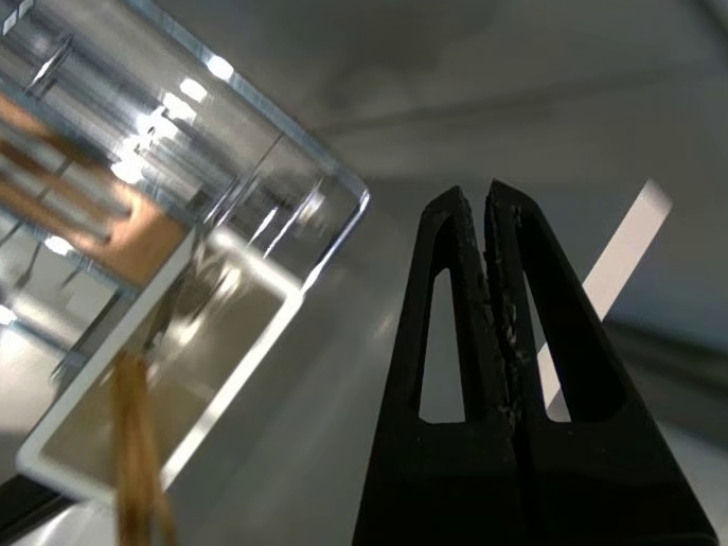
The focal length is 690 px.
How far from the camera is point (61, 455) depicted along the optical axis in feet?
1.264

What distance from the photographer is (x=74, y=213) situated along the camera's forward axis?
40.7cm

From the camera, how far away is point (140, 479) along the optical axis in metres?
0.370

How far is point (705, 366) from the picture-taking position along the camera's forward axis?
2.049 ft

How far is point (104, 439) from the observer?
0.396 m

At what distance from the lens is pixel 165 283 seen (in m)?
0.393

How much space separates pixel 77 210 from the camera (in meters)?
0.407
